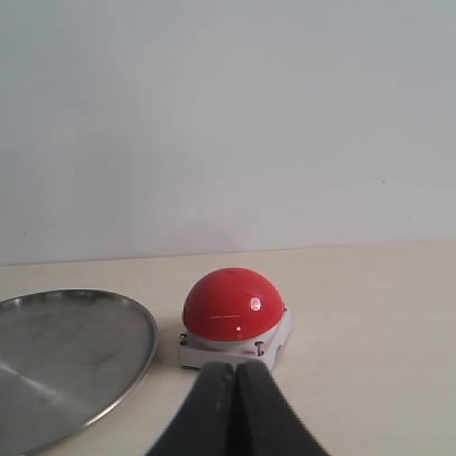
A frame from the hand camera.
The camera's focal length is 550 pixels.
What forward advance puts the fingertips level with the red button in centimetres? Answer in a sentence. The fingertips would come level with the red button after a forward move of 31.8cm.
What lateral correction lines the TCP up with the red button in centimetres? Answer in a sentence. To line the gripper up with the red button, it needs to move 0.4cm right.
